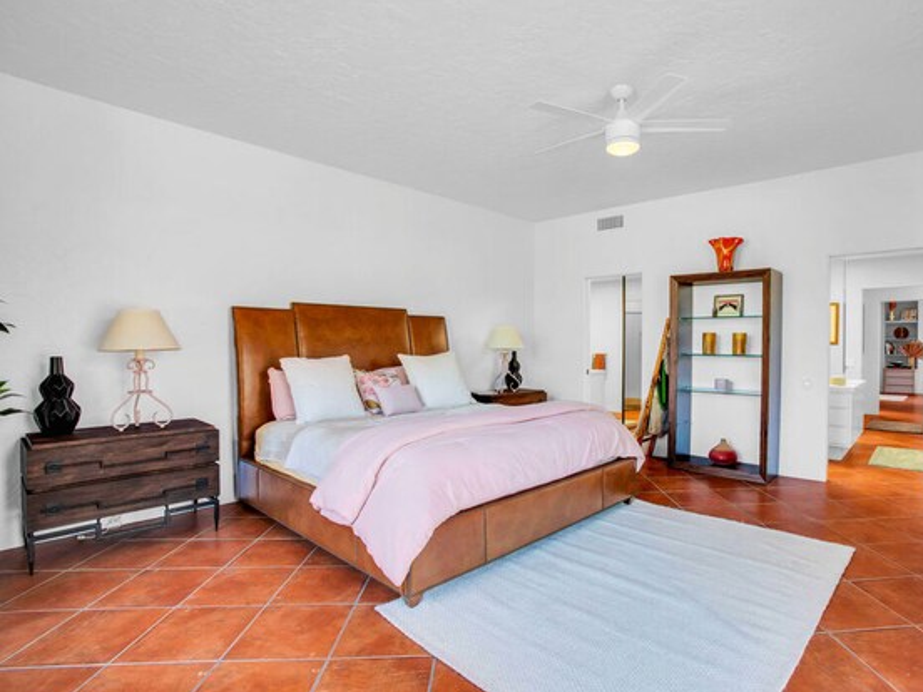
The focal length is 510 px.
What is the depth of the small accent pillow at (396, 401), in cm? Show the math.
Edges: (379, 403), (419, 395)
Physical span: about 33.3 cm
Span in pixels = sqrt((419 - 379)^2 + (403 - 395)^2) = 41 px
Distance = focal length * physical span / span in pixels = 510 * 33.3 / 41 = 414.2 cm
